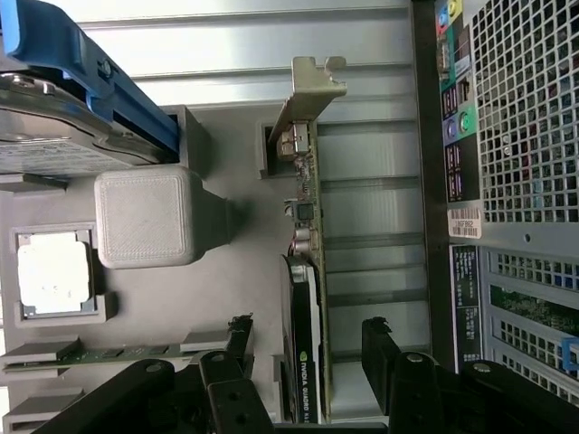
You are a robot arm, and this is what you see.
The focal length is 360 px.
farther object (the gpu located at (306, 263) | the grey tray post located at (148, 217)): The gpu.
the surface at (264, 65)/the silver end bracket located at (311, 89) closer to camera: The silver end bracket located at (311, 89).
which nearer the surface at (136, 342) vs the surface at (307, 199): The surface at (307, 199).
